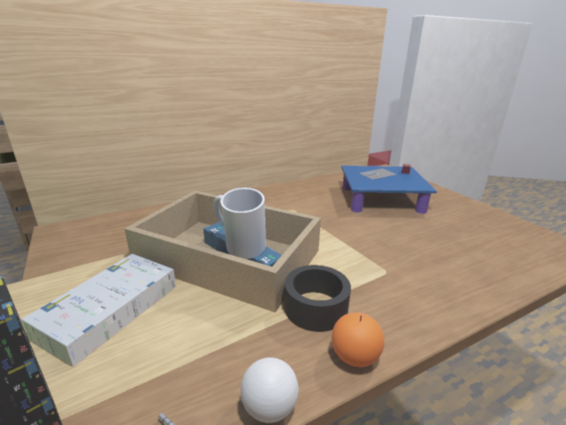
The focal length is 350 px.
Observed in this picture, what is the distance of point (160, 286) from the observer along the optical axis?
55.5cm

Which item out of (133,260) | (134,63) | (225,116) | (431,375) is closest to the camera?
(133,260)

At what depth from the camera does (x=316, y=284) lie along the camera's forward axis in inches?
22.66

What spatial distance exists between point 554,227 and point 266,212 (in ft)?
7.264

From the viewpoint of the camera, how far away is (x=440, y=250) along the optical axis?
0.713 meters

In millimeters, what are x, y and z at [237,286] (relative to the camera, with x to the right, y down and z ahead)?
(-72, 118, 551)

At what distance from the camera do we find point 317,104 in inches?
44.04

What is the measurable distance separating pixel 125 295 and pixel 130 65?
23.08 inches

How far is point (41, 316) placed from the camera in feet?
1.542

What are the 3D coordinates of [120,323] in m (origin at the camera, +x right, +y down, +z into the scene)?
(-0.233, 0.159, 0.497)

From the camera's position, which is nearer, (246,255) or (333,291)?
(333,291)

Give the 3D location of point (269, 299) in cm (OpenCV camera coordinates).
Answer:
(-2.1, 13.4, 53.3)

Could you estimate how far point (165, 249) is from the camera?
0.590 meters

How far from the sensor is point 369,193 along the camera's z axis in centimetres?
97.9

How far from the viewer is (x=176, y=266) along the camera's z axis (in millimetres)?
596

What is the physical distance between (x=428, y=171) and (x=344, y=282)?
1611 millimetres

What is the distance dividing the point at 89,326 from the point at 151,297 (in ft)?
0.330

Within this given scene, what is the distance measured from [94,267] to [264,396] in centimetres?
44.1

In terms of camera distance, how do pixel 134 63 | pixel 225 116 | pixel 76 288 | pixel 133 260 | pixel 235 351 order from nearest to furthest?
pixel 235 351 < pixel 76 288 < pixel 133 260 < pixel 134 63 < pixel 225 116

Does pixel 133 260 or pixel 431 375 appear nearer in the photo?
pixel 133 260

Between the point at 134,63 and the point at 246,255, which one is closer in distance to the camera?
the point at 246,255

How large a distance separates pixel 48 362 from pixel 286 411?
0.320 m

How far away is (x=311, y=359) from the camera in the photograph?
1.508 ft
